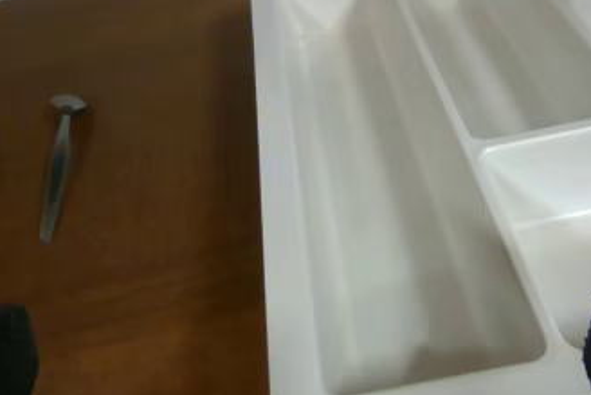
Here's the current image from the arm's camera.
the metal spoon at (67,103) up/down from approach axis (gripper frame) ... down: 4 inches
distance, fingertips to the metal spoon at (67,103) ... 14 inches
